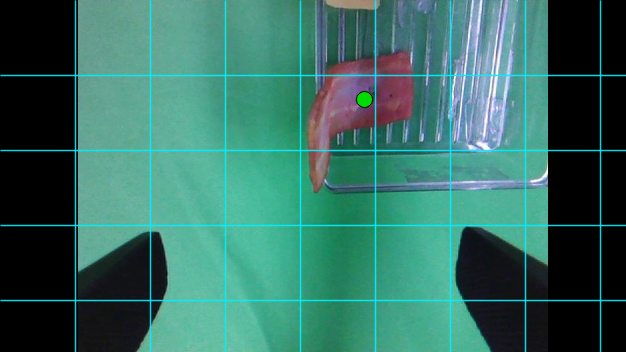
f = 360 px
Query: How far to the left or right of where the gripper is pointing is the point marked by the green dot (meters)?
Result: Right: 0.036 metres.
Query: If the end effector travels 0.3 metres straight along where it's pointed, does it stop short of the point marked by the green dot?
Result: No.
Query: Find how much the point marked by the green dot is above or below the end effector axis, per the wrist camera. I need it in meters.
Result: Up: 0.026 metres.
